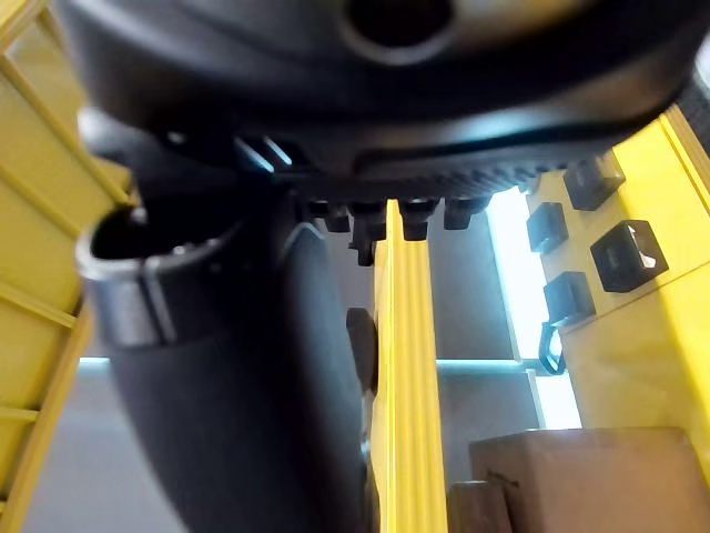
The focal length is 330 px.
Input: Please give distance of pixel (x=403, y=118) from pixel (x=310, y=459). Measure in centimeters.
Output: The segment joining pixel (x=403, y=118) and pixel (x=310, y=459) has a length of 6 cm.
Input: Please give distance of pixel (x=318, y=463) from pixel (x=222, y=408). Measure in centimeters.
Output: The segment joining pixel (x=318, y=463) and pixel (x=222, y=408) has a length of 3 cm.
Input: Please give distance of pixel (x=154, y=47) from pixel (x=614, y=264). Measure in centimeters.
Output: The segment joining pixel (x=154, y=47) and pixel (x=614, y=264) has a length of 82 cm.
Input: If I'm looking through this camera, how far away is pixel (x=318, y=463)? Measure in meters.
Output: The estimated depth of pixel (x=318, y=463) from the camera is 0.07 m.
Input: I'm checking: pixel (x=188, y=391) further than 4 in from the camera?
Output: No
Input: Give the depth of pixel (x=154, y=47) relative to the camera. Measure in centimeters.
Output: In this image, the depth of pixel (x=154, y=47) is roughly 5 cm.
